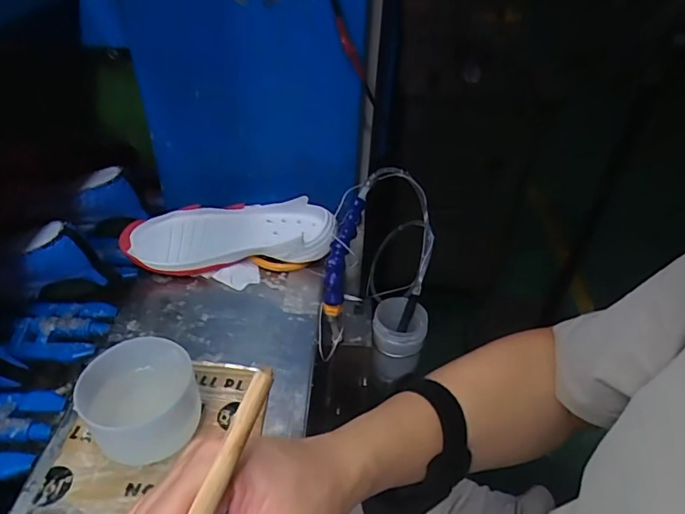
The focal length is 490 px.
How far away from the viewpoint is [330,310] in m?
0.601

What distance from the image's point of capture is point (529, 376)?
36.4 centimetres

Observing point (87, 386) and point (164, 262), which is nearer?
point (87, 386)

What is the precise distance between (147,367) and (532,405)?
12.89 inches

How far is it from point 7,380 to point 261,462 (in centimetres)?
42.7

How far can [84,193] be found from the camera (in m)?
0.714

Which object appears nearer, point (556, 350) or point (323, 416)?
point (556, 350)

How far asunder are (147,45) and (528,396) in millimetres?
577

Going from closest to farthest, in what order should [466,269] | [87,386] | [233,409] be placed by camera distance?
[87,386], [233,409], [466,269]

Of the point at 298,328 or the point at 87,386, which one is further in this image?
the point at 298,328

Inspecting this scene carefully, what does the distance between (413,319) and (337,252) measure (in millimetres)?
183

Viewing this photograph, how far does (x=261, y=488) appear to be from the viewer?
0.237 m

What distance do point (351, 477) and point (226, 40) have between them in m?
0.539

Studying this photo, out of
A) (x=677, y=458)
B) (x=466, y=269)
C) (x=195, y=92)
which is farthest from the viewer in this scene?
(x=466, y=269)

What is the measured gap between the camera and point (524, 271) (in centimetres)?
150.8

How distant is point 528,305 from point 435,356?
0.348 metres

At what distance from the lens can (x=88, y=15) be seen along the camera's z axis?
59.8 centimetres

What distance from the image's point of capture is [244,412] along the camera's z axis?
0.224 meters

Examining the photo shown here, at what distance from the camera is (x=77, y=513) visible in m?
0.399

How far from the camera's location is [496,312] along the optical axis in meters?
1.596

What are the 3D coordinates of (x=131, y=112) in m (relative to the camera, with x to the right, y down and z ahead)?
(-0.297, -0.203, 0.691)

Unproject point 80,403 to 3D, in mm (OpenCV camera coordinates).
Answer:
(-214, 119, 401)

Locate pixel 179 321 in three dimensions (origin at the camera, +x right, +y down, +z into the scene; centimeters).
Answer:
(-19.3, 7.6, 58.3)
